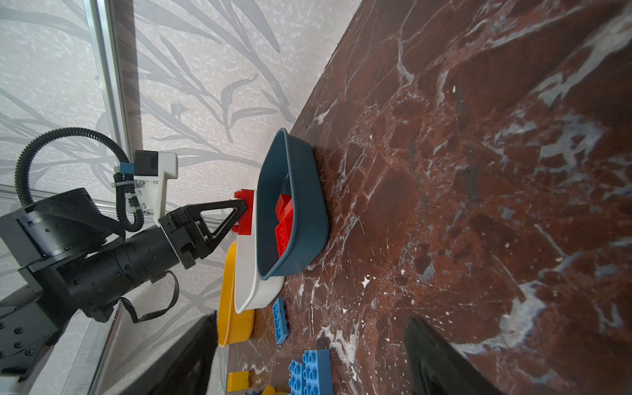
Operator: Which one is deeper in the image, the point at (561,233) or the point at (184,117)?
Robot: The point at (184,117).
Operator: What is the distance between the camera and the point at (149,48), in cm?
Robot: 44.5 cm.
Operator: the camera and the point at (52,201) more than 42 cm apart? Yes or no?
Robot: No.
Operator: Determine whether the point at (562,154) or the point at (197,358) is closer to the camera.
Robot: The point at (197,358).
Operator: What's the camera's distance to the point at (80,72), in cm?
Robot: 46.9 cm.
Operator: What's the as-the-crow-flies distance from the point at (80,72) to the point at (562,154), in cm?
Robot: 74.8 cm.
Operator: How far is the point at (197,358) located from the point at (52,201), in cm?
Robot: 26.9 cm.
